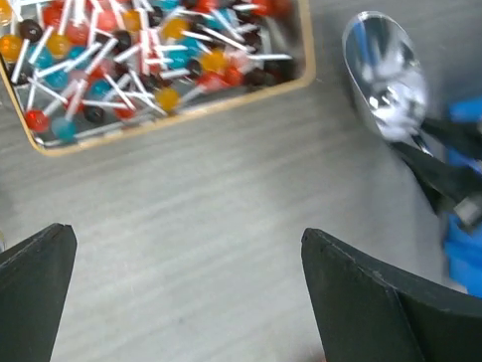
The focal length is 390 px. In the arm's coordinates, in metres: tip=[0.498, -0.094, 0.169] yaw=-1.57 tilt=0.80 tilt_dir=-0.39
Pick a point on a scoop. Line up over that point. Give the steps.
Scoop: at (382, 72)
Spot straight below the gripper: (114, 181)
Error right in the picture ≈ 0.221 m
Error up in the picture ≈ 0.086 m
Picture right, in the arm's axes = (cos(yaw), sin(yaw)) = (cos(-1.57), sin(-1.57)) = (0.001, -1.000)
Picture up, in the arm's axes = (-sin(yaw), cos(yaw)) = (1.000, 0.001)
Move = error right × picture right + error up × picture up = 0.221 × (0.001, -1.000) + 0.086 × (1.000, 0.001) = (0.086, -0.221) m
New position = tip + move = (0.498, -0.094) + (0.086, -0.221) = (0.584, -0.315) m
Distance to move = √(0.086² + (-0.221)²) = 0.237 m
Already lined up (within 0.02 m)? 0.237 ≥ 0.02, so no
